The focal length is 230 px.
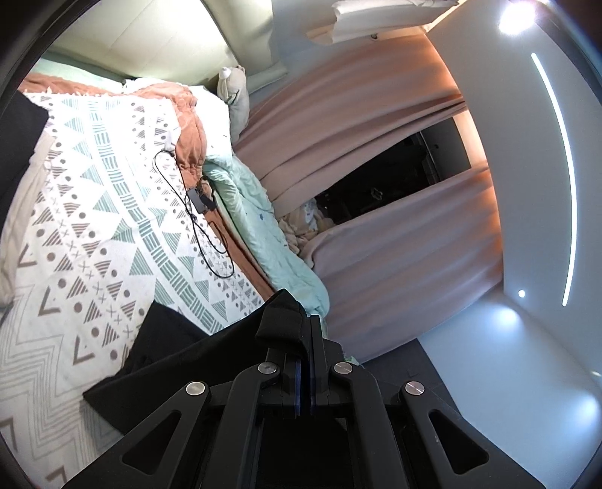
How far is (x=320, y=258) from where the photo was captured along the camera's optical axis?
1630mm

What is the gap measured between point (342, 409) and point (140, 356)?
36.1cm

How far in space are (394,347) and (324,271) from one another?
1.129 metres

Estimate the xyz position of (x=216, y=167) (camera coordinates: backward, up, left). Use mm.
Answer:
(-917, 415, 385)

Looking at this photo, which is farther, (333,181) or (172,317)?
(333,181)

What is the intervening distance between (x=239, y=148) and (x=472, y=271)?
7.340 feet

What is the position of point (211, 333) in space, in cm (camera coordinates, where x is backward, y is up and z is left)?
(-51.7, -17.8, 22.3)

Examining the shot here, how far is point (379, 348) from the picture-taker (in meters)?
2.008

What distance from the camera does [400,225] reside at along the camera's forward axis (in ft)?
5.113

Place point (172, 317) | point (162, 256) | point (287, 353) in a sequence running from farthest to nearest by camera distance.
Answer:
point (162, 256) → point (172, 317) → point (287, 353)

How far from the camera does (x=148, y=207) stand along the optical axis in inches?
18.75

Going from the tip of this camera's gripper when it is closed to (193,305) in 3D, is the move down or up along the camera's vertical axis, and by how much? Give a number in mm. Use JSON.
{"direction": "down", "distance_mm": 73}

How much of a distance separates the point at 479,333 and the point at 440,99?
6.883ft

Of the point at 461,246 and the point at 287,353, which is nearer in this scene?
the point at 287,353

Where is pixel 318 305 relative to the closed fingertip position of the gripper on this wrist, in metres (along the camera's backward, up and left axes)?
(-1.149, -0.216, -0.087)

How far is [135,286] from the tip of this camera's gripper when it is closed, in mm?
393

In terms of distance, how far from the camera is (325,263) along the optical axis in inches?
65.17

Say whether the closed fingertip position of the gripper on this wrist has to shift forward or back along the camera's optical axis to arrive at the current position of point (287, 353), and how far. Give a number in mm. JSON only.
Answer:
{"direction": "back", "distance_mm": 36}

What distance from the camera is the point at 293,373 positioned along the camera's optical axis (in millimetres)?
81

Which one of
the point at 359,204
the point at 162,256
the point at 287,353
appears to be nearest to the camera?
the point at 287,353

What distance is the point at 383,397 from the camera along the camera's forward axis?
65 mm

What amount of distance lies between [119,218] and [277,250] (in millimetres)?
971

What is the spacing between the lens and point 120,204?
38.1cm

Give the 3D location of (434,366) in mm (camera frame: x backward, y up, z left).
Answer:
(-1681, -961, -1193)

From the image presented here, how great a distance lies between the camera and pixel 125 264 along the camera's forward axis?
1.145 ft

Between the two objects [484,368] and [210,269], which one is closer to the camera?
[210,269]

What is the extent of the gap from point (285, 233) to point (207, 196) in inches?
29.66
